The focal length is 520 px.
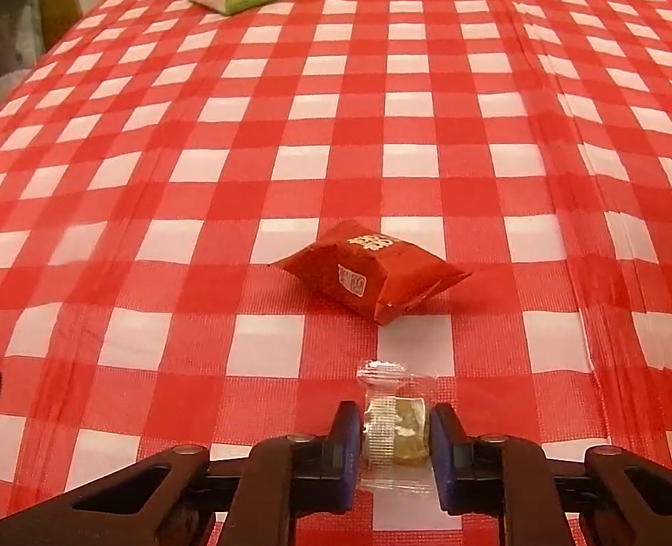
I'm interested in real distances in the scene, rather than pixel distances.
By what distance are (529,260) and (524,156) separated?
74 millimetres

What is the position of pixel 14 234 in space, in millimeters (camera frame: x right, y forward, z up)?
(-187, 257, 23)

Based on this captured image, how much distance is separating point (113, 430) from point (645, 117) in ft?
1.11

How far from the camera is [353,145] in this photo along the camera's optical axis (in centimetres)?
27.1

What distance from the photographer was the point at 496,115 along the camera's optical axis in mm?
280

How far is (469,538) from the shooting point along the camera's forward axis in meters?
0.14

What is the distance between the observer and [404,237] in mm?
226

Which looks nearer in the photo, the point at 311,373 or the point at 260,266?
the point at 311,373

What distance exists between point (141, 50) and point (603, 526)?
45.0cm

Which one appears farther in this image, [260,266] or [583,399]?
[260,266]

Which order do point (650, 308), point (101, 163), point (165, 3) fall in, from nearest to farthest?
point (650, 308)
point (101, 163)
point (165, 3)

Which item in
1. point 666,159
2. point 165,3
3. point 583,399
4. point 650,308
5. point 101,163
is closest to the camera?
point 583,399

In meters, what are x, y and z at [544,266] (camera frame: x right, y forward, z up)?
(0.088, 0.206, 0.003)

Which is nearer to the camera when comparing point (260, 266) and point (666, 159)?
point (260, 266)

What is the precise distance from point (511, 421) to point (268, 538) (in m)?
0.12

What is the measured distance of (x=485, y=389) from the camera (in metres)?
0.17

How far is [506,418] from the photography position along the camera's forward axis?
16.6 cm

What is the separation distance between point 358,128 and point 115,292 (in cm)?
15.5

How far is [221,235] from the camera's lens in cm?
23.6

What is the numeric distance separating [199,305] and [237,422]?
0.06m

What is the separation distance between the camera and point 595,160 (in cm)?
24.8

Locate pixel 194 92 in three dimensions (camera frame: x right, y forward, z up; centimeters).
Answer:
(-9.7, 32.6, 12.1)

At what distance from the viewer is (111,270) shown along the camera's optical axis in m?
0.23
